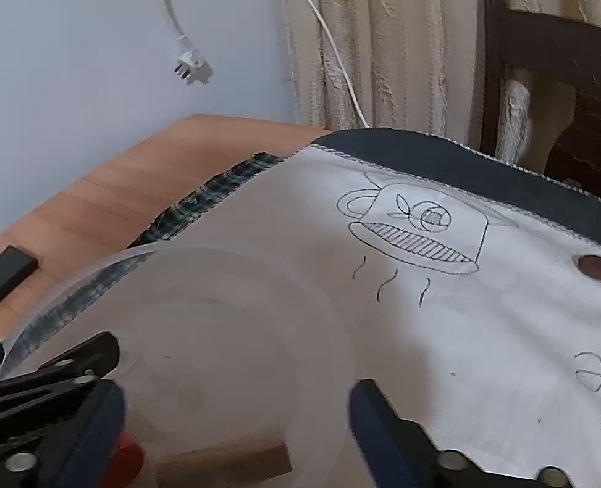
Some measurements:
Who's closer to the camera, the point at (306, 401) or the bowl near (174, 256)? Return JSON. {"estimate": "point at (306, 401)"}
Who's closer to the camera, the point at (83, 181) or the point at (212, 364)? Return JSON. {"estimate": "point at (212, 364)"}
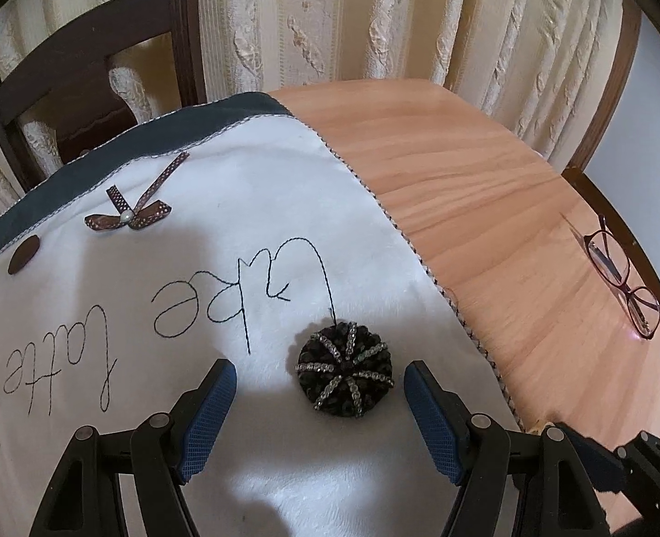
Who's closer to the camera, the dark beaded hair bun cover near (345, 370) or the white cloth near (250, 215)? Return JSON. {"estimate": "dark beaded hair bun cover"}
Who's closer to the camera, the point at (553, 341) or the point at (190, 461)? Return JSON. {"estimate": "point at (190, 461)"}
